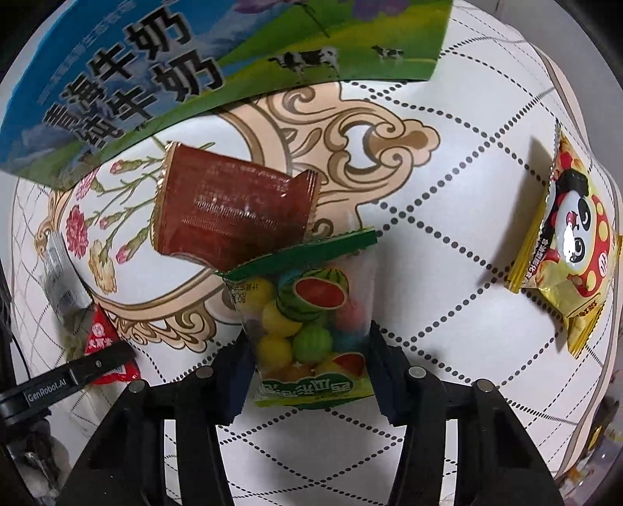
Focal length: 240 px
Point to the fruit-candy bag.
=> column 311, row 323
